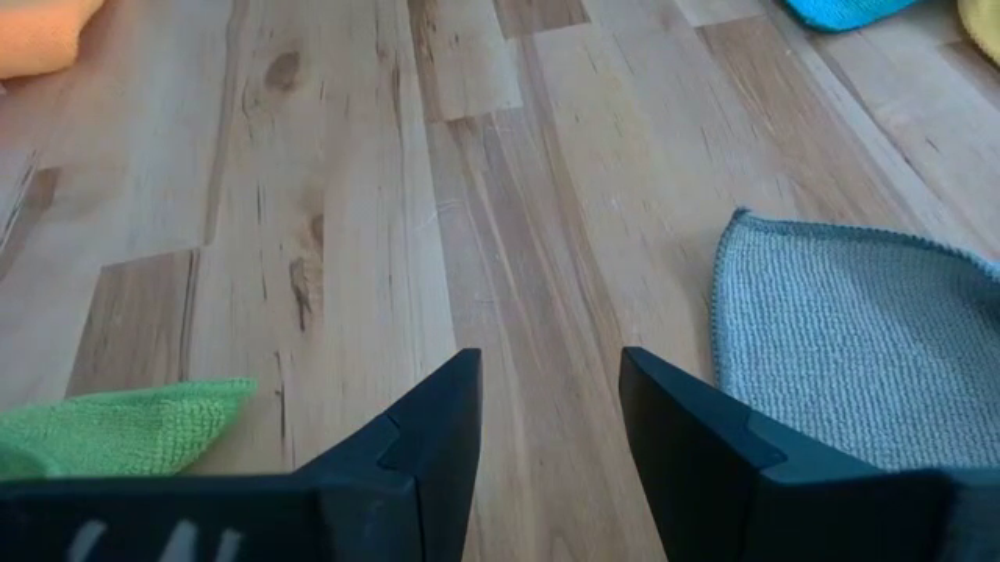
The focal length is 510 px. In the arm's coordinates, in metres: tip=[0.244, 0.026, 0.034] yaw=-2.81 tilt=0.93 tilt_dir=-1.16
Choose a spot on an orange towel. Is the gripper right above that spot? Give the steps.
Orange towel: at (33, 38)
Where the gripper would land: (560, 429)
Gap right in the picture ≈ -0.243 m
Gap up in the picture ≈ 0.186 m
Picture right, in the arm's axes = (cos(yaw), sin(yaw)) = (cos(-2.81), sin(-2.81)) = (-0.946, -0.326)
Picture up, in the arm's axes = (-sin(yaw), cos(yaw)) = (0.326, -0.946)
Move = gap right × picture right + gap up × picture up = -0.243 × (-0.946, -0.326) + 0.186 × (0.326, -0.946) = (0.291, -0.097) m
Goal = tip + move = (0.244, 0.026) + (0.291, -0.097) = (0.535, -0.071) m
Length of the move = √(0.291² + (-0.097)²) = 0.307 m
Lined up (within 0.02 m)? 0.307 ≥ 0.02, so no
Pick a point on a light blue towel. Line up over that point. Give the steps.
Light blue towel: at (855, 309)
Where the gripper would land: (560, 429)
Gap right in the picture ≈ 0.093 m
Gap up in the picture ≈ 0.035 m
Picture right, in the arm's axes = (cos(yaw), sin(yaw)) = (cos(-2.81), sin(-2.81)) = (-0.946, -0.326)
Picture up, in the arm's axes = (-sin(yaw), cos(yaw)) = (0.326, -0.946)
Move = gap right × picture right + gap up × picture up = 0.093 × (-0.946, -0.326) + 0.035 × (0.326, -0.946) = (-0.077, -0.063) m
Goal = tip + move = (0.244, 0.026) + (-0.077, -0.063) = (0.167, -0.037) m
Length of the move = √((-0.077)² + (-0.063)²) = 0.099 m
Lined up already (within 0.02 m)? 0.099 ≥ 0.02, so no
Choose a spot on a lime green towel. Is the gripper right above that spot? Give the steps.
Lime green towel: at (136, 431)
Where the gripper would land: (560, 429)
Gap right in the picture ≈ -0.120 m
Gap up in the picture ≈ -0.002 m
Picture right, in the arm's axes = (cos(yaw), sin(yaw)) = (cos(-2.81), sin(-2.81)) = (-0.946, -0.326)
Picture up, in the arm's axes = (-sin(yaw), cos(yaw)) = (0.326, -0.946)
Move = gap right × picture right + gap up × picture up = -0.120 × (-0.946, -0.326) + (-0.002) × (0.326, -0.946) = (0.113, 0.041) m
Goal = tip + move = (0.244, 0.026) + (0.113, 0.041) = (0.357, 0.067) m
Length of the move = √(0.113² + 0.041²) = 0.120 m
Lined up (within 0.02 m)? 0.120 ≥ 0.02, so no
